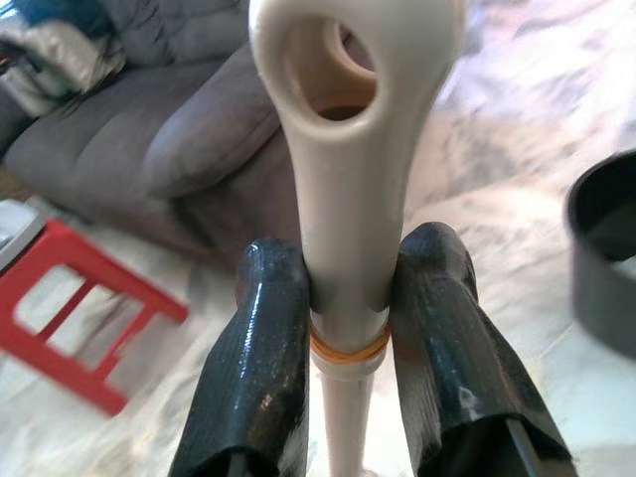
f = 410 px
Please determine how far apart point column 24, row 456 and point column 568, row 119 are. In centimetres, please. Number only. 165.1
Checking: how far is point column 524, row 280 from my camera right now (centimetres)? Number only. 87.8
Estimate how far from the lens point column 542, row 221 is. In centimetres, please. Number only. 94.6
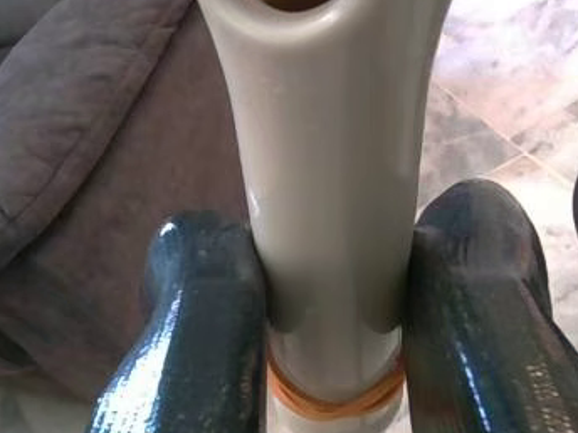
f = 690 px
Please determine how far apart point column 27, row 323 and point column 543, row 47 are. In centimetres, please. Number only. 100.7
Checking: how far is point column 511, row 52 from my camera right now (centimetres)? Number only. 128.9
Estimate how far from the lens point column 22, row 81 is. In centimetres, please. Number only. 78.0
